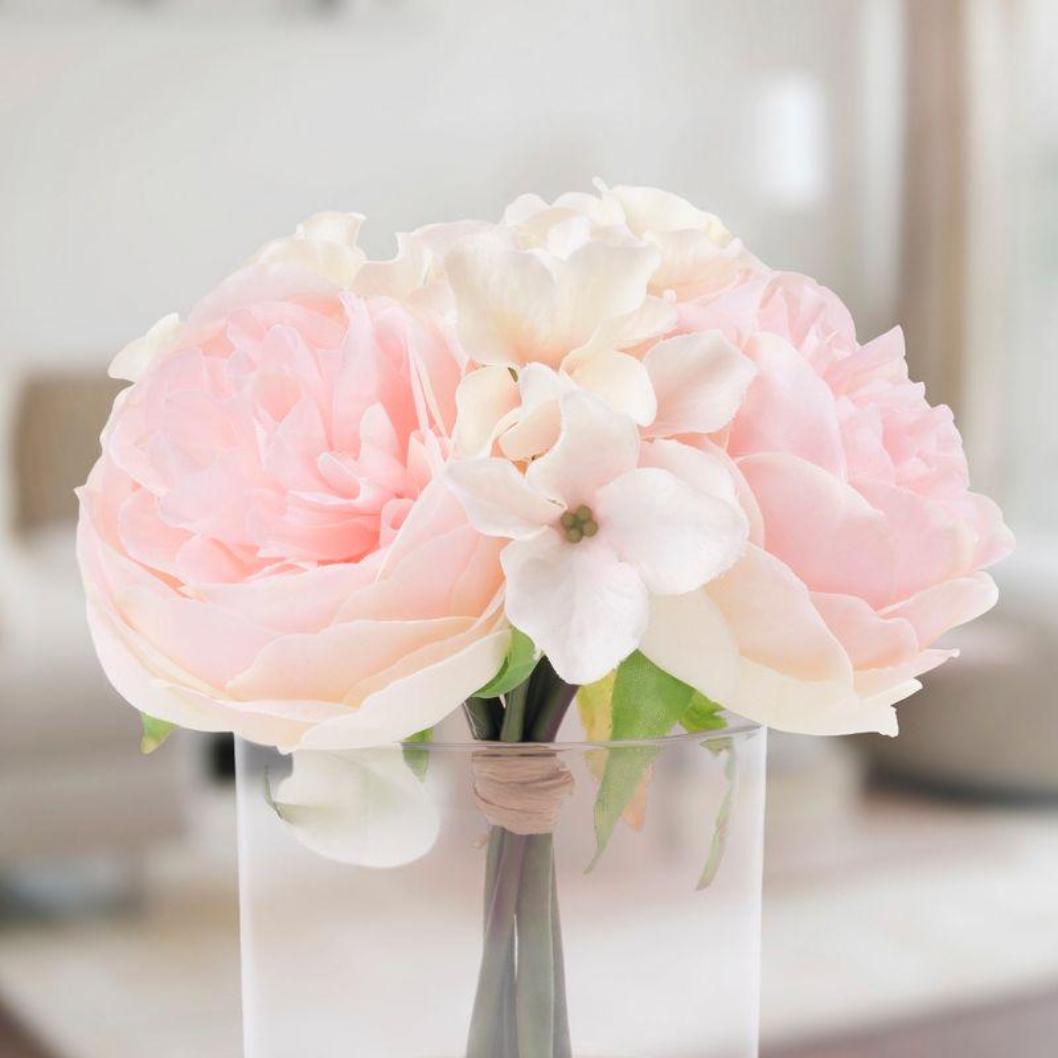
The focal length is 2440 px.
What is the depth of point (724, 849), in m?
0.54
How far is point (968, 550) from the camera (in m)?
0.53
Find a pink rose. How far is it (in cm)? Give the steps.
Pixel: (288, 523)
Edge pixels: (253, 265), (320, 745)
Size in the image = sqrt((320 - 253)**2 + (745 - 265)**2) = 485 px
True size ~ 10.2 cm
Distance = focal length * true size / size in the image = 2440 * 10.2 / 485 = 51.3 cm
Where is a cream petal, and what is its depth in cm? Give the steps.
Pixel: (413, 697)
Edge pixels: (296, 747), (508, 644)
Size in the image = sqrt((508 - 296)**2 + (747 - 644)**2) = 236 px
True size ~ 4.8 cm
Distance = focal length * true size / size in the image = 2440 * 4.8 / 236 = 49.6 cm
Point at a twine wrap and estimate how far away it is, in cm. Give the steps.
Pixel: (520, 790)
Edge pixels: (474, 776), (561, 802)
Size in the image = sqrt((561 - 474)**2 + (802 - 776)**2) = 91 px
True size ~ 1.9 cm
Distance = focal length * true size / size in the image = 2440 * 1.9 / 91 = 50.9 cm
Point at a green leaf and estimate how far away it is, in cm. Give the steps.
Pixel: (634, 722)
Edge pixels: (591, 868), (657, 669)
Size in the image = sqrt((657 - 591)**2 + (868 - 669)**2) = 210 px
True size ~ 4.5 cm
Distance = focal length * true size / size in the image = 2440 * 4.5 / 210 = 52.3 cm
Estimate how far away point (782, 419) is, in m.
0.52
